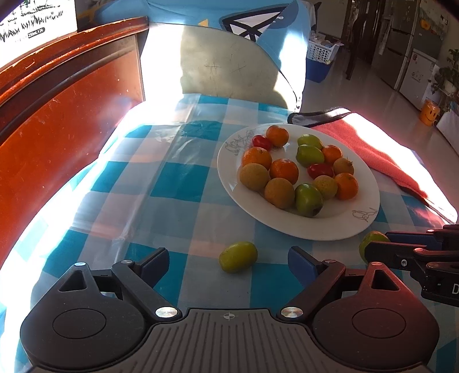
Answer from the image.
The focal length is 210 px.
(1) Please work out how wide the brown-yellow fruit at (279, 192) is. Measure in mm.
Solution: approx. 31 millimeters
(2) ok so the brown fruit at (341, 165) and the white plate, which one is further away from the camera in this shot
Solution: the brown fruit
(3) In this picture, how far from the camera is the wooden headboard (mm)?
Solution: approx. 180 millimeters
